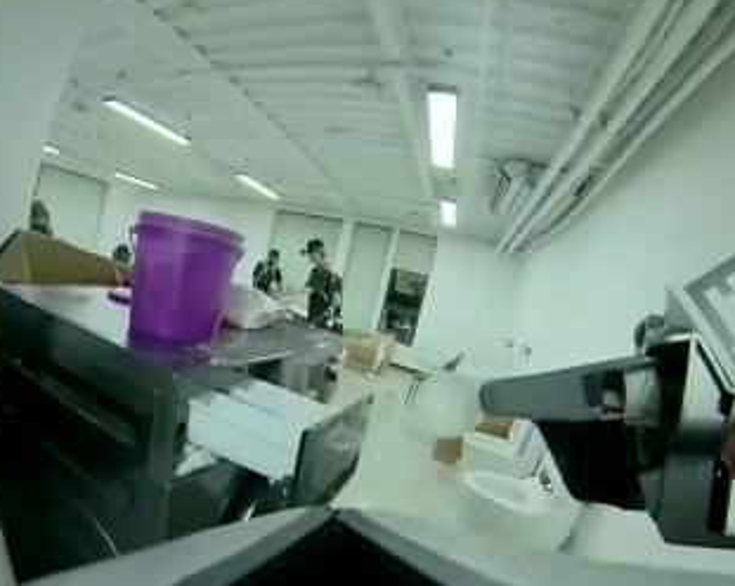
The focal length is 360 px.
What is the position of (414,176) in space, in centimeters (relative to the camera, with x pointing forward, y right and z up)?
(454.4, 61.6, 150.6)

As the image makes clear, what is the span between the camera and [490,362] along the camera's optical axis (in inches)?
178.48

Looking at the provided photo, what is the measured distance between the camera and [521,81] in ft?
7.213

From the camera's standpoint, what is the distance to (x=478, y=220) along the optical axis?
470.3 centimetres

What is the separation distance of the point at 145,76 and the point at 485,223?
167.41 inches

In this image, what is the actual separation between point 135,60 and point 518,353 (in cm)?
492.4

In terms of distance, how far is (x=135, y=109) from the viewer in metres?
3.029

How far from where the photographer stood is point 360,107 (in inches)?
122.76

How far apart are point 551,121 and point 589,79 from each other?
2.150 feet

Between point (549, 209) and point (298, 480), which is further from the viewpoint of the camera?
point (549, 209)

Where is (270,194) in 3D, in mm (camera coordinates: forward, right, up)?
(4815, -1329, 1392)

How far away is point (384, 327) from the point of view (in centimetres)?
488.5

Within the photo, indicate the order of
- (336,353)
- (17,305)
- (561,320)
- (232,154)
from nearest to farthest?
(17,305) → (336,353) → (561,320) → (232,154)

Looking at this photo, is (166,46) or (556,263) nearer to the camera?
(166,46)

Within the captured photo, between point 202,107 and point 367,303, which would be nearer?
point 202,107

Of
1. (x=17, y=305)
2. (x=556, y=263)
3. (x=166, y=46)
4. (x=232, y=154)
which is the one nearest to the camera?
(x=17, y=305)

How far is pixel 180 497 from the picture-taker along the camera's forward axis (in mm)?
343

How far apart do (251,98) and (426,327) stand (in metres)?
3.443

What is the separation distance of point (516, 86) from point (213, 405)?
8.970ft

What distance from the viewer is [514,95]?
237.8cm

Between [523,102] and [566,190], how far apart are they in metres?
0.815

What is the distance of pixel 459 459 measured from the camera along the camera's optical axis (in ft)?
9.048

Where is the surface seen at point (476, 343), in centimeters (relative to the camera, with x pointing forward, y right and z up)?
(461.9, 143.9, -65.3)
